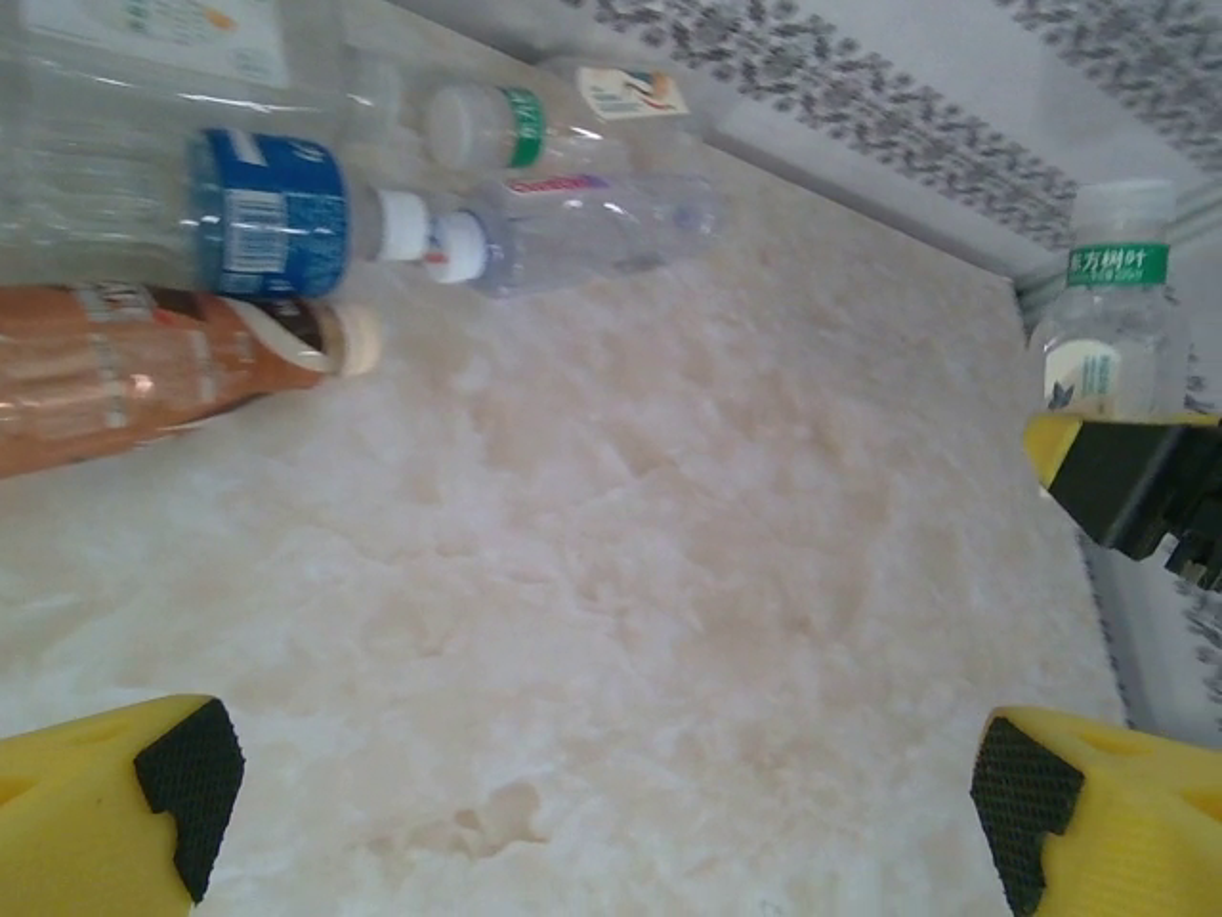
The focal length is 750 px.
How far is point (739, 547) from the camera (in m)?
0.441
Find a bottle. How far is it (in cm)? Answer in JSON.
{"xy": [111, 367], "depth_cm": 23.5}
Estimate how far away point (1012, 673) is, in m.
0.559
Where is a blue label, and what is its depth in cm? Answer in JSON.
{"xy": [281, 182], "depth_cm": 27.8}
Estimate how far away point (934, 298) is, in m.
0.663
